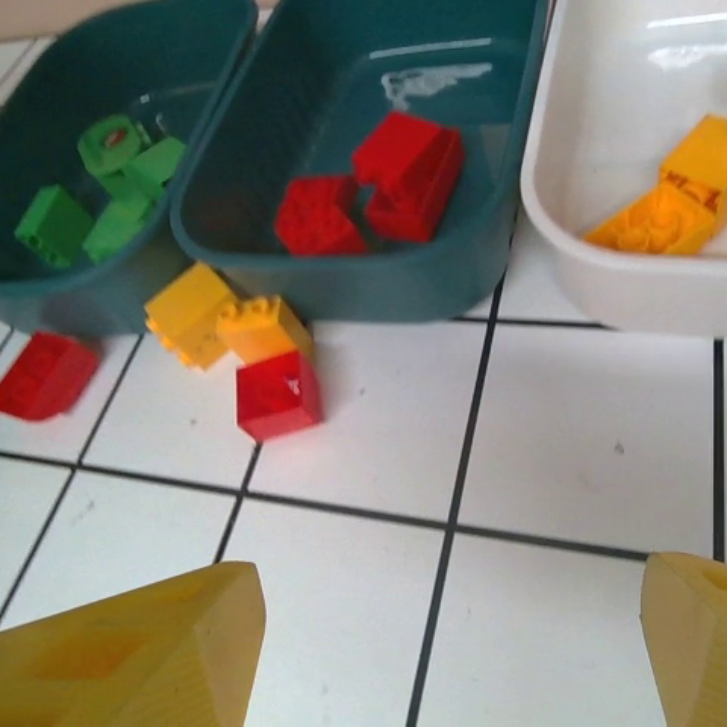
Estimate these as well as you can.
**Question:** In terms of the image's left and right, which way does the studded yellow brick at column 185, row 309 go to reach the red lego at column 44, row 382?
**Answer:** left

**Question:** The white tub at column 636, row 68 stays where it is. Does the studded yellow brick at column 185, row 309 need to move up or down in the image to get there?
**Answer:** up

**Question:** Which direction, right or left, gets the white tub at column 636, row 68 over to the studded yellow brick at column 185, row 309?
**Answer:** left

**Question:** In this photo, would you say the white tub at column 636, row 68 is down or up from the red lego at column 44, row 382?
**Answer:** up

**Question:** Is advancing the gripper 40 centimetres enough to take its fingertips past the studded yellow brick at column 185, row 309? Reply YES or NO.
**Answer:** YES

